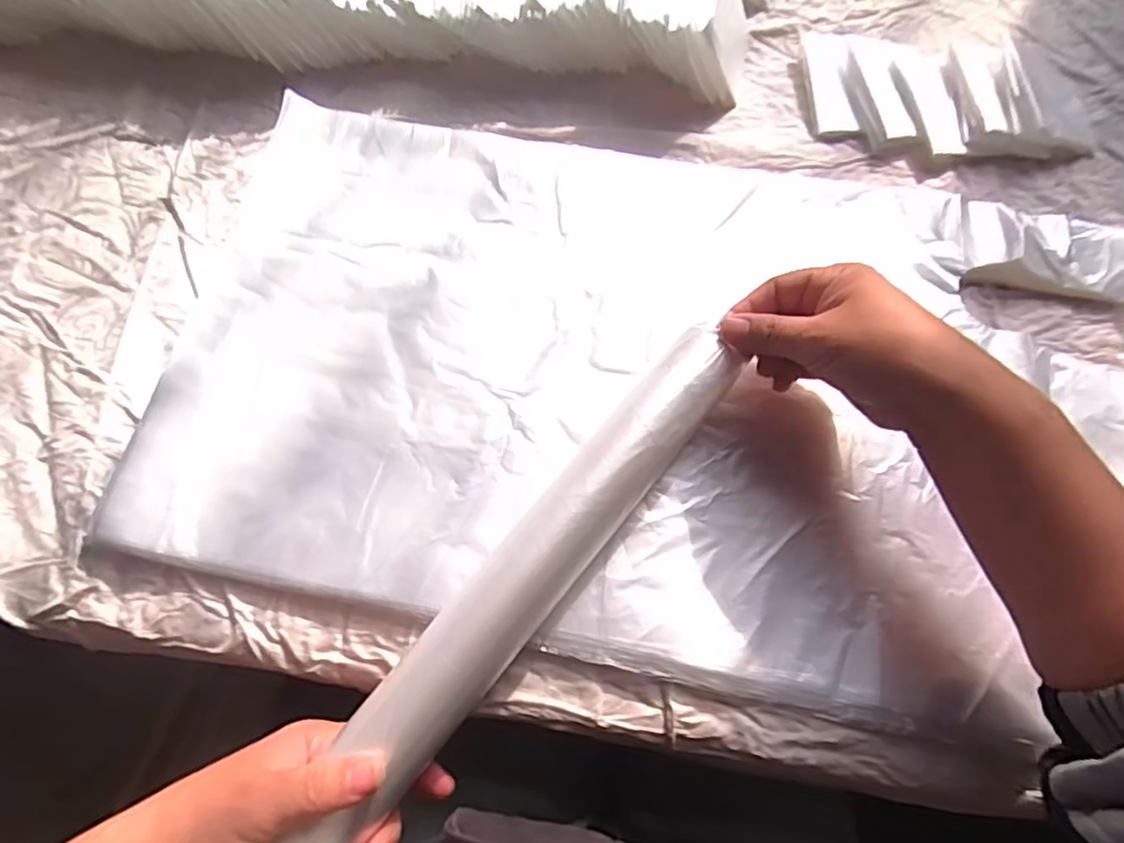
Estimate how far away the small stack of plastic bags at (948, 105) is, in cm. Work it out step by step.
Opposite edges: (806, 96), (1084, 107)
Physical size ≈ 19.0 cm
Size in pixels = √((1084 - 806)² + (107 - 96)²) = 278 px
Focal length ≈ 620 px
Depth = focal length · physical size / size in pixels = 620 · 19.0 / 278 = 42.4 cm
